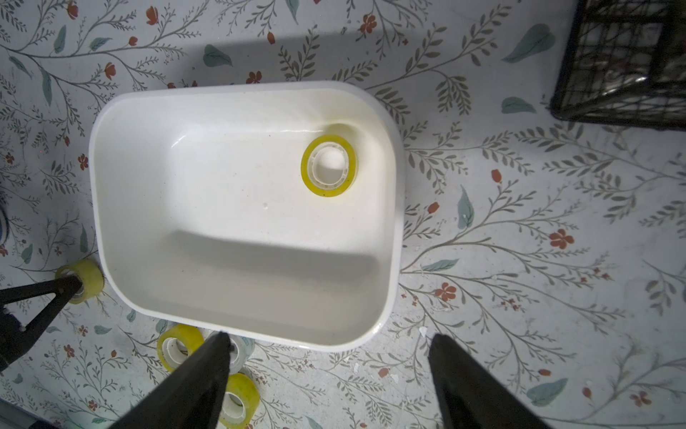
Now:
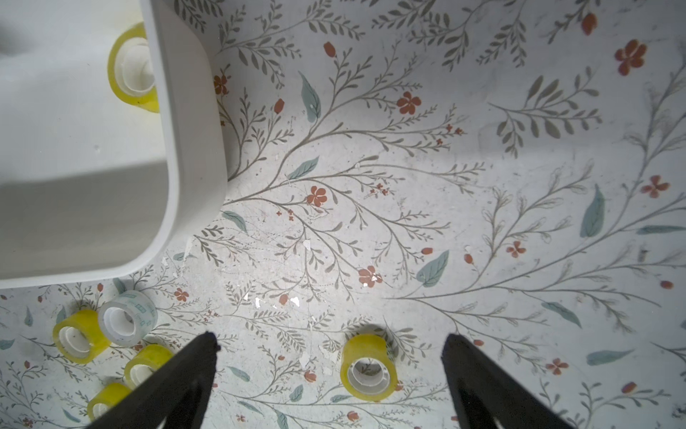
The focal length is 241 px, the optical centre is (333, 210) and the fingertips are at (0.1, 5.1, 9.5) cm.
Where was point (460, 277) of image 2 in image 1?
[573, 407]
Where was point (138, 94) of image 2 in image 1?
[324, 187]
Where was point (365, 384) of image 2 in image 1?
out of view
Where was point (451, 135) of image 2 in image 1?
[597, 277]
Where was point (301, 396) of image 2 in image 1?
out of view
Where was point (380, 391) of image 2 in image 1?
out of view
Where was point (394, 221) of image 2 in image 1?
[518, 336]
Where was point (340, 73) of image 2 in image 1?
[500, 197]
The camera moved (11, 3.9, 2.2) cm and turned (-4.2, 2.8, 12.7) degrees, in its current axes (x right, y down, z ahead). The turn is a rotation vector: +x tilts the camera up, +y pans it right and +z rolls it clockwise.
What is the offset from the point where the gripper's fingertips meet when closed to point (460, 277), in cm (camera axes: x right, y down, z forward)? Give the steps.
Same point in image 1: (573, 407)
Lens distortion: small
With the camera's turn undone = (573, 407) rotated by (4.2, -2.8, -12.7) degrees = (572, 321)
Parallax in x = 572 - 460 = 112 px
Pixels from centre = 572 - 333 = 239 px
Depth = (focal length · move right - pixels from centre · move ahead) / parallax = (241 · 11 - 239 · 2.2) / 112 = (2651 - 525.8) / 112 = 2125.2 / 112 = 19.0 cm
Right of the camera ≈ 10.1 cm
Down from the camera ≈ 4.9 cm
From the fingertips = (right, down, depth) - fingertips = (10.1, 4.9, 19.0) - (0.1, 5.1, 9.5) = (10.0, -0.2, 9.5) cm
Would closing now pinch that exact spot? no
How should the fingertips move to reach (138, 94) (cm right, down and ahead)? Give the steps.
Same point in image 1: (324, 187)
Lens distortion: small
With the camera's turn undone = (324, 187) rotated by (4.2, -2.8, -12.7) degrees = (305, 173)
Parallax in x = 305 - 138 = 167 px
Pixels from centre = 305 - 333 = -28 px
Depth = (focal length · move right - pixels from centre · move ahead) / parallax = (241 · 11 - (-28) · 2.2) / 167 = (2651 - (-61.6)) / 167 = 2712.6 / 167 = 16.2 cm
Right of the camera ≈ -13.2 cm
Down from the camera ≈ -7.3 cm
From the fingertips = (right, down, depth) - fingertips = (-13.2, -7.3, 16.2) - (0.1, 5.1, 9.5) = (-13.3, -12.4, 6.7) cm
Would closing now pinch that exact spot? no
